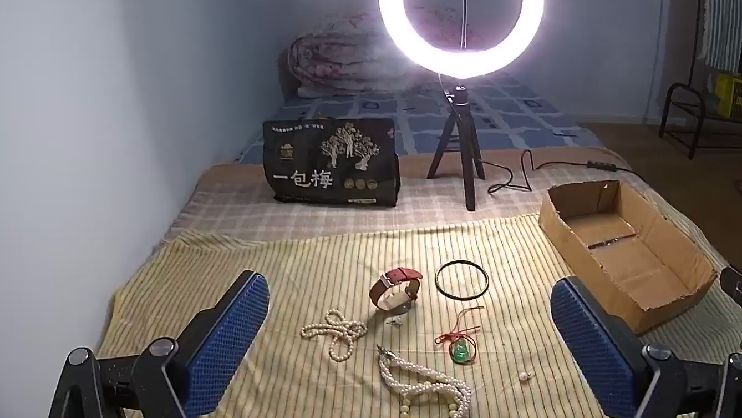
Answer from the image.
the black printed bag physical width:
14.4 cm
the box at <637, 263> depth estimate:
40.8 cm
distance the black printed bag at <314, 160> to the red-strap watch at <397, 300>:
28.6 cm
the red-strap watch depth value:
38.9 cm
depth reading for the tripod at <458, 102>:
55.1 cm
